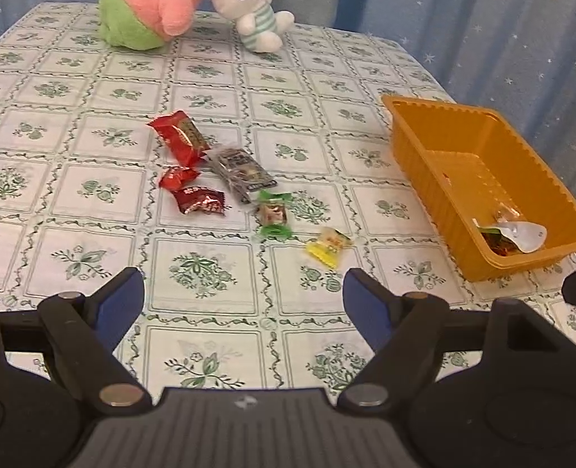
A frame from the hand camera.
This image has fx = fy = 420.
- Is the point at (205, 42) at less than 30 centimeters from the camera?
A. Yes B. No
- B.
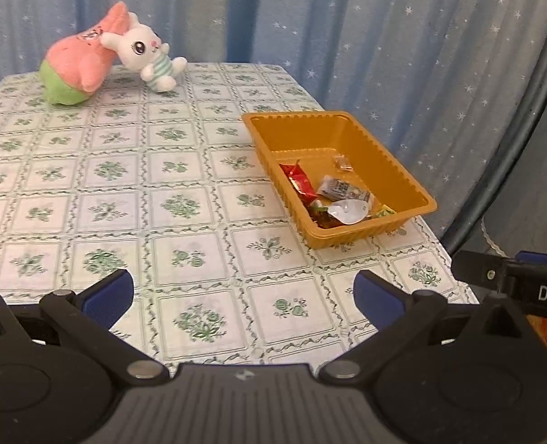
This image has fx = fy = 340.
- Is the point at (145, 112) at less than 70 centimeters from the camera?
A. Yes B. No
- A.
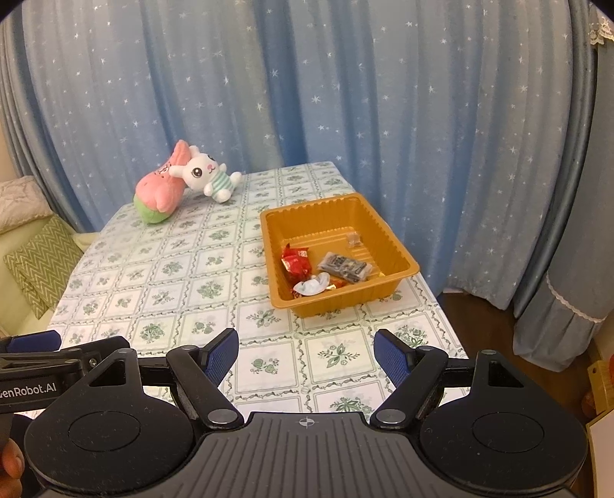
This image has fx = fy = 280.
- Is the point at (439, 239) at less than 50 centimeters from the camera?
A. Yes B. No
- B.
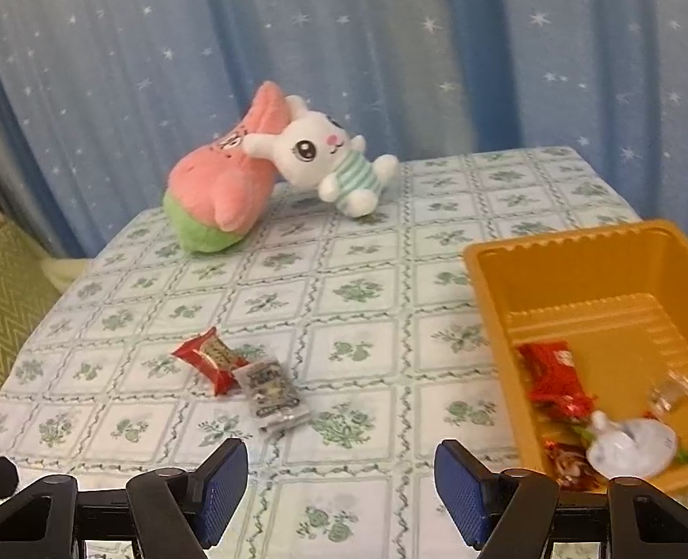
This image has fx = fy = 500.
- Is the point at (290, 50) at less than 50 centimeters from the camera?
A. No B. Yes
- A.
